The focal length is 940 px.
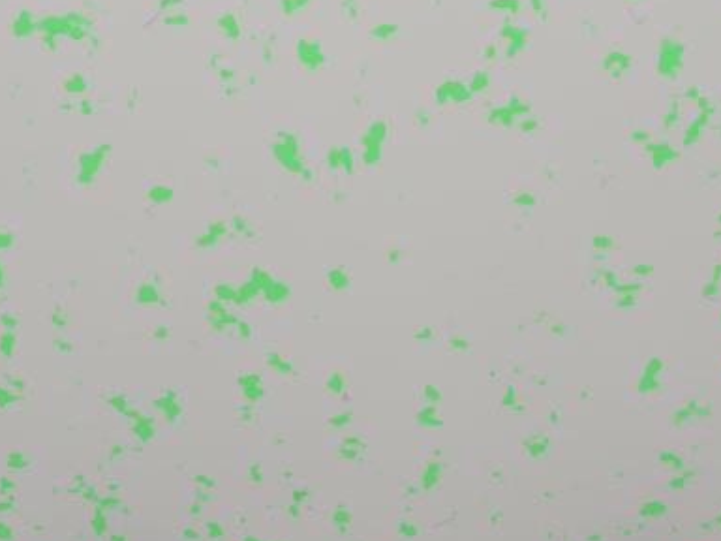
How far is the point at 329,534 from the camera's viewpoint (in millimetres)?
128

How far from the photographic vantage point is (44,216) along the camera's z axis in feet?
0.369

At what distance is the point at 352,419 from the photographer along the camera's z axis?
4.76 inches

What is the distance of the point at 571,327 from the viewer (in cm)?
11.4

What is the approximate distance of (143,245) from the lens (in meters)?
0.113

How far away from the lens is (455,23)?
101 mm

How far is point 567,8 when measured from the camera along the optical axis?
0.100 m

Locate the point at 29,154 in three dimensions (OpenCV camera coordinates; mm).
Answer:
(-38, -13, 110)

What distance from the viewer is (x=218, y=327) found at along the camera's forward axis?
0.117 m

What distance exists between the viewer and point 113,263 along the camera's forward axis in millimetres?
114

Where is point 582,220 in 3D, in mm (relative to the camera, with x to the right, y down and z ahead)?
(26, -6, 109)
